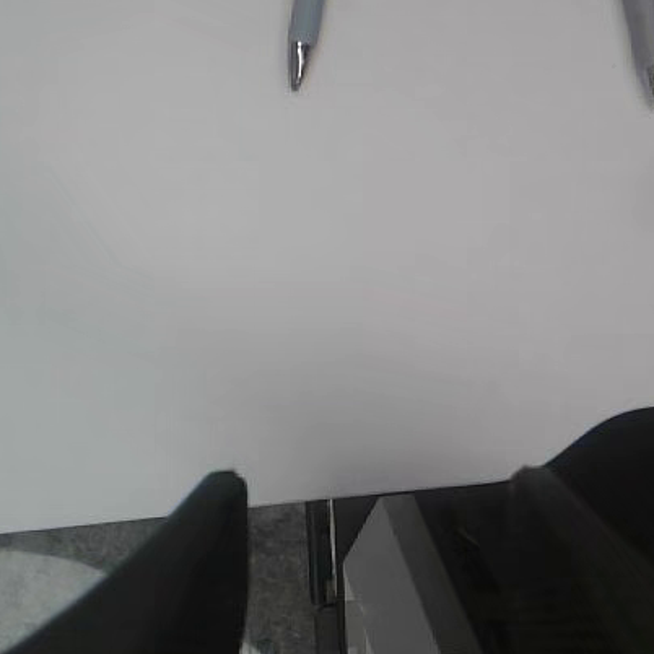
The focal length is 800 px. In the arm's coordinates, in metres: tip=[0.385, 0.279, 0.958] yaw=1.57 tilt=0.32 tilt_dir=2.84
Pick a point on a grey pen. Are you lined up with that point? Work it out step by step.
Grey pen: at (314, 0)
Spot straight below the gripper: (322, 368)
Error right in the image ~ -0.005 m
Error up in the image ~ 0.137 m
Image right, in the arm's axes = (cos(yaw), sin(yaw)) = (cos(1.57), sin(1.57)) = (0.001, 1.000)
Image up, in the arm's axes = (-sin(yaw), cos(yaw)) = (-1.000, 0.001)
Move = error right * image right + error up * image up = -0.005 * (0.001, 1.000) + 0.137 * (-1.000, 0.001) = (-0.137, -0.005) m
Target = tip + move = (0.385, 0.279) + (-0.137, -0.005) = (0.248, 0.274) m
Length of the move = sqrt((-0.137)**2 + (-0.005)**2) = 0.137 m
Lined up (within 0.02 m)? 0.137 >= 0.02, so no
